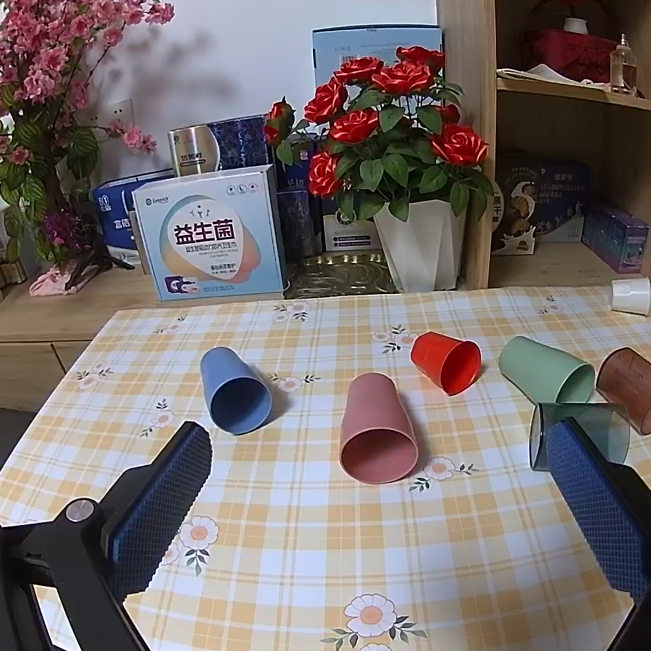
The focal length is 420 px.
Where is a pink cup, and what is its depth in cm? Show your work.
Location: (377, 452)
Edges: (341, 428), (412, 428)
Span in the image = 412 - 341 = 71 px
True span ≈ 6.3 cm
Depth = focal length · true span / span in the image = 420 · 6.3 / 71 = 37.3 cm
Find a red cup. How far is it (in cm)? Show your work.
Location: (430, 349)
Edges: (421, 336), (475, 380)
Span in the image = √((475 - 421)² + (380 - 336)²) = 70 px
True span ≈ 8.7 cm
Depth = focal length · true span / span in the image = 420 · 8.7 / 70 = 52.2 cm
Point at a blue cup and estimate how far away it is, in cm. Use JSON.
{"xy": [238, 397], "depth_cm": 46.2}
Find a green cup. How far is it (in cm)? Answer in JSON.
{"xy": [547, 373], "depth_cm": 41.7}
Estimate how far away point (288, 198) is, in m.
0.832
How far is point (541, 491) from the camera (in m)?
0.348
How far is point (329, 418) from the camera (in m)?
0.454
